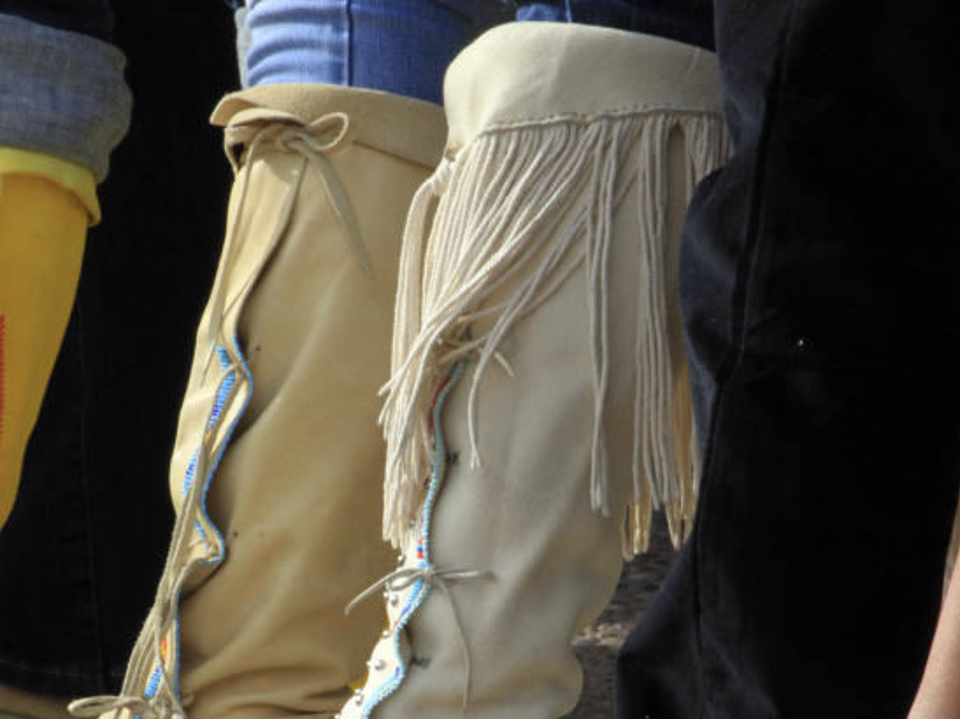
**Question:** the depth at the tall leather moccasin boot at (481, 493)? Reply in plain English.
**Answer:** Close to 1.43 m.

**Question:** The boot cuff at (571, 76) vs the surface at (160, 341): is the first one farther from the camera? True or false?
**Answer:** False.

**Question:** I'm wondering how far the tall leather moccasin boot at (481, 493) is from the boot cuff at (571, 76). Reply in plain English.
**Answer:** Just about 0.20 m.

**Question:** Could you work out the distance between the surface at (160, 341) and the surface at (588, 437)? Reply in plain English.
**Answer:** ~0.61 m

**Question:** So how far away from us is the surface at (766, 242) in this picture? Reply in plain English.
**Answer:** Its depth is about 1.29 m.

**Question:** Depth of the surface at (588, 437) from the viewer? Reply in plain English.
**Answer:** About 1.42 m from the camera.

